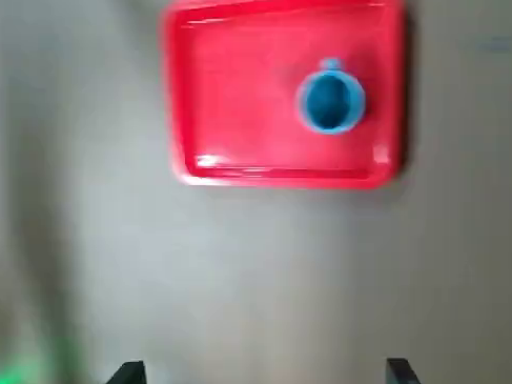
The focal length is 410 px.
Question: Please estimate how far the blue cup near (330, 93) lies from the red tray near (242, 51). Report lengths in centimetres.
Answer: About 14.9 centimetres.

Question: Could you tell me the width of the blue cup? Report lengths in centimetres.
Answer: About 8.1 centimetres.

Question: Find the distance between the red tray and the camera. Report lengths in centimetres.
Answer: About 58.7 centimetres.

